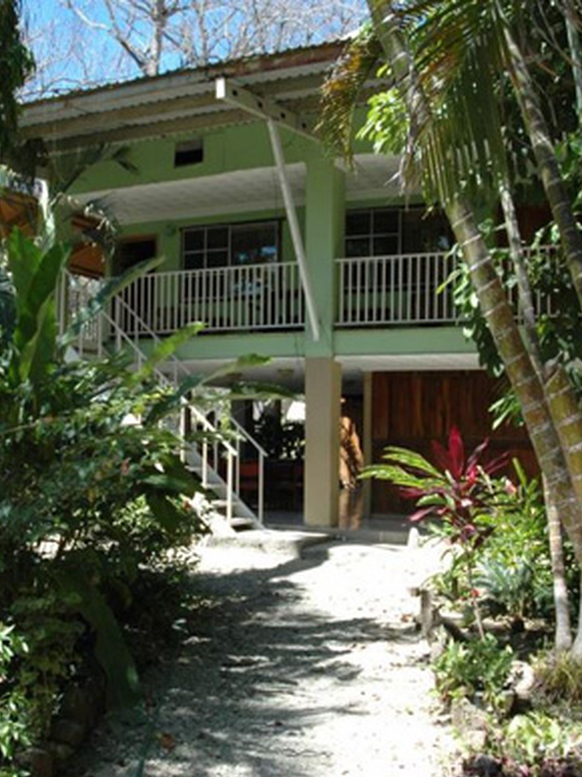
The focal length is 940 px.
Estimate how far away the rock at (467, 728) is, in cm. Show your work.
Opposite edges: (469, 701), (469, 748)
True size ≈ 25.7 cm
Size in the image = 748 - 701 = 47 px
Depth = focal length * true size / size in the image = 940 * 25.7 / 47 = 514.0 cm
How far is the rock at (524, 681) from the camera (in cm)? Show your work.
Opposite edges: (523, 661), (523, 700)
True size ≈ 23.6 cm
Size in the image = 700 - 661 = 39 px
Depth = focal length * true size / size in the image = 940 * 23.6 / 39 = 568.8 cm
